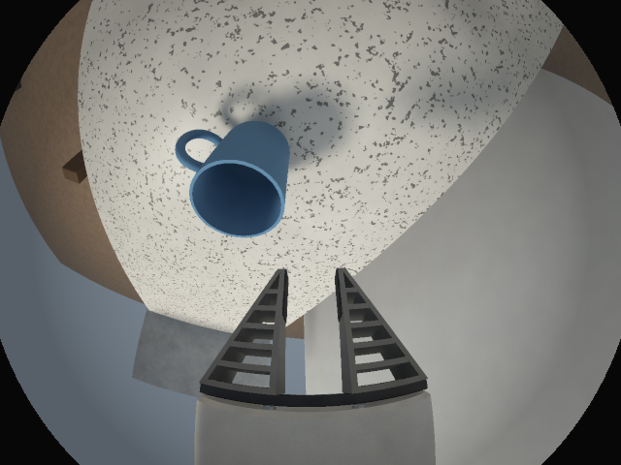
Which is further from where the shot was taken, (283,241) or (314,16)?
(283,241)

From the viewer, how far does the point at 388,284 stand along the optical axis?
2.005ft

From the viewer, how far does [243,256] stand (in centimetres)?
38.2

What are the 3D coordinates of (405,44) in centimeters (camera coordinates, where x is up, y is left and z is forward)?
(19.6, -9.8, 13.0)

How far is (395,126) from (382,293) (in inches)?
21.48

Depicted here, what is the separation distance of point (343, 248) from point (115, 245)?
553 millimetres

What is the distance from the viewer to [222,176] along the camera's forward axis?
0.722ft

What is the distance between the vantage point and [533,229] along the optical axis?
0.775 feet

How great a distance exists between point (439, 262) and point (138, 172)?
669mm

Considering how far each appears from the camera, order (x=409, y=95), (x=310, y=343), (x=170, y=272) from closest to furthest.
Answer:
1. (x=409, y=95)
2. (x=170, y=272)
3. (x=310, y=343)

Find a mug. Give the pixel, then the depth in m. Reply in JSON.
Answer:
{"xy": [238, 186], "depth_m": 0.238}

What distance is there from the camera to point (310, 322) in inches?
39.88

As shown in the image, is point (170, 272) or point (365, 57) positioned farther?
point (170, 272)

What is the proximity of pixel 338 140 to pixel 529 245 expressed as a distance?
0.431 m

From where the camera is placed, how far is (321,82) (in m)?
0.171

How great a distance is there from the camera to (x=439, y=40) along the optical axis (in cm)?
11.8

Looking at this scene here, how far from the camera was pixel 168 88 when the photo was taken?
0.151m

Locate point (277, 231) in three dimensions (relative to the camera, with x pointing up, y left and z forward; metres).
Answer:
(0.002, 0.055, 0.333)
